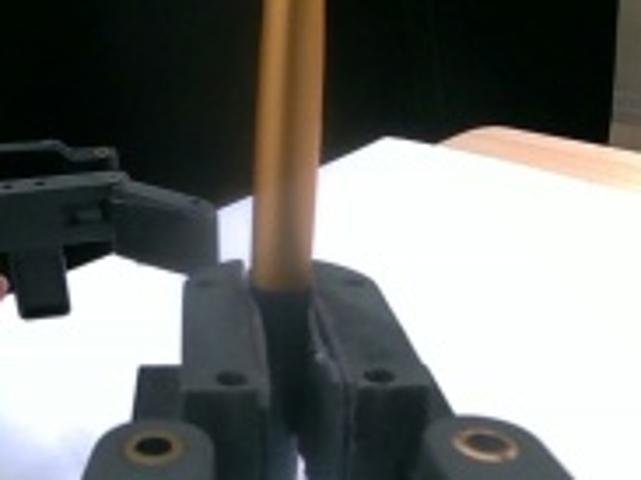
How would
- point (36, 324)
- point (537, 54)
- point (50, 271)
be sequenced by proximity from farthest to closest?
point (537, 54)
point (36, 324)
point (50, 271)

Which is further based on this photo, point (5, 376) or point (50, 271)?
point (5, 376)

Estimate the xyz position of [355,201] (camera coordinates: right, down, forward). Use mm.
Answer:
(22, -26, 536)

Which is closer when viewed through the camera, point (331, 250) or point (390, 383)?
point (390, 383)

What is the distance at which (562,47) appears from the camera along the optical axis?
4.458 feet

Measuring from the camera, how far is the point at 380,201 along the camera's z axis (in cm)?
52.9

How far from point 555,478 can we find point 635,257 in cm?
36.7

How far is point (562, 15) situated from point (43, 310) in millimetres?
1250

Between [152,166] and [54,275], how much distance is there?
1.058 m

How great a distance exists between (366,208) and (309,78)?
430 millimetres

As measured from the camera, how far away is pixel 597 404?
31.0cm

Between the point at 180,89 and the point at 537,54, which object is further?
the point at 537,54

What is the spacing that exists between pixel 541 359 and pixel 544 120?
117.7 centimetres

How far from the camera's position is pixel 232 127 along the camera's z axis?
1347mm

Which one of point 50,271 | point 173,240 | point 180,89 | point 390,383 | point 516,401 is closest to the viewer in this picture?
point 390,383

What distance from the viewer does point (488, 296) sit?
395mm

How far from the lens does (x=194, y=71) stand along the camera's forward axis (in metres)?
1.277

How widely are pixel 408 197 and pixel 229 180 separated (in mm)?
879

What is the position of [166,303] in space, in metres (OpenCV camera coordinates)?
(-0.092, 0.038, 0.446)

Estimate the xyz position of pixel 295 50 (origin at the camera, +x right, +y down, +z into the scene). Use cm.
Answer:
(-0.3, -2.2, 9.0)

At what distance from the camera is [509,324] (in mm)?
371

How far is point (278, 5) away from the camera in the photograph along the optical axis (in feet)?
0.292

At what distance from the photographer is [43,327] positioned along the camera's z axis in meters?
0.442
